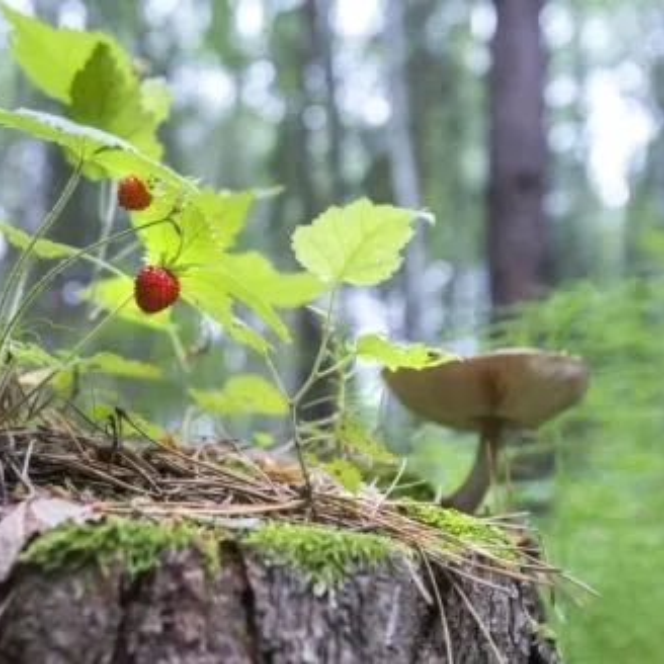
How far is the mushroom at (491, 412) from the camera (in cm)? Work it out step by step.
Edge pixels: (382, 375), (588, 375)
True span ≈ 8.4 cm
Apparent span = 588 − 382 = 206 px
Focal length ≈ 830 px
Distance = focal length × true span / apparent span = 830 × 8.4 / 206 = 33.8 cm
